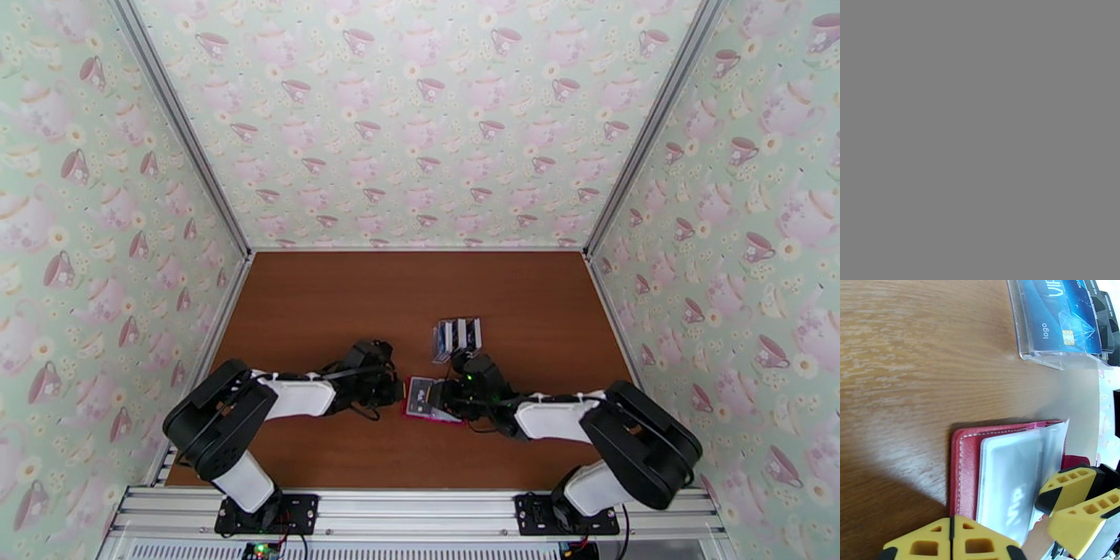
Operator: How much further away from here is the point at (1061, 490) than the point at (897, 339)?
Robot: By about 7.7cm.
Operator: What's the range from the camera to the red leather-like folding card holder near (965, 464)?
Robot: Roughly 8.6cm from the viewpoint.
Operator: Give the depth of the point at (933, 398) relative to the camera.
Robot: That's 7.3cm.
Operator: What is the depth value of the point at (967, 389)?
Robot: It's about 8.5cm away.
